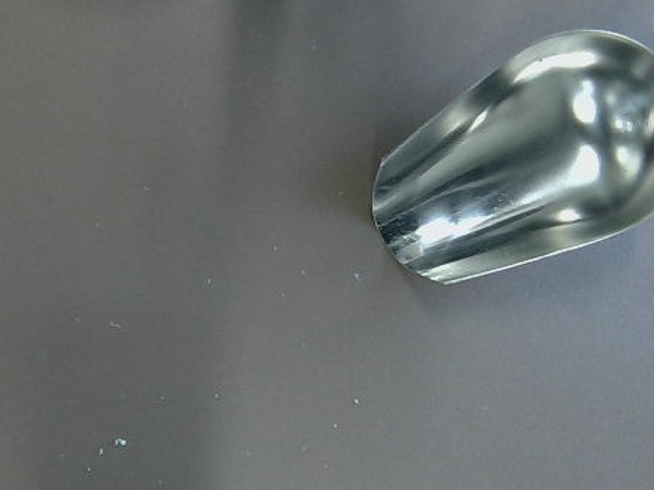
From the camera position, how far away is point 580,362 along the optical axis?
1.178ft

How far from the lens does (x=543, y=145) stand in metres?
0.337

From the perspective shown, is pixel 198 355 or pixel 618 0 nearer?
pixel 198 355

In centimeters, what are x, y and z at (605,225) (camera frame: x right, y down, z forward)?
(13.2, -0.9, 33.5)

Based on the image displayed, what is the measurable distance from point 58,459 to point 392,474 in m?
0.166

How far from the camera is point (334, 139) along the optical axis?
1.170 feet

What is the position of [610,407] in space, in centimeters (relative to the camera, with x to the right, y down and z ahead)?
(14.4, 8.3, 35.9)

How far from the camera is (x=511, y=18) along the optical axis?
1.214 ft

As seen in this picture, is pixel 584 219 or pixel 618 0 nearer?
pixel 584 219

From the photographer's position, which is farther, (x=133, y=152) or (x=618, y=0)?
(x=618, y=0)

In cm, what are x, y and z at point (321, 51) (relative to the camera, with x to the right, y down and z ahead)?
(-0.3, -10.1, 36.0)

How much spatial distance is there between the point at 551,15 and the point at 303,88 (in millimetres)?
138

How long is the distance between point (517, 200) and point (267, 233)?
4.86 inches

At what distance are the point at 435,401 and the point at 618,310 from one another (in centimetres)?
10.6

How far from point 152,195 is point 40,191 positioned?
0.056 meters

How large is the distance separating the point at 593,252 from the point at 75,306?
0.266 metres

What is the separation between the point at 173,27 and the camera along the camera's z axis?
35.4 cm

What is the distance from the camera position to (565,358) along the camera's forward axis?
0.359 meters

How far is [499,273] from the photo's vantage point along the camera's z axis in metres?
0.359

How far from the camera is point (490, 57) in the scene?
36.8cm

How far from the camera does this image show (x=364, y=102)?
36.0 centimetres
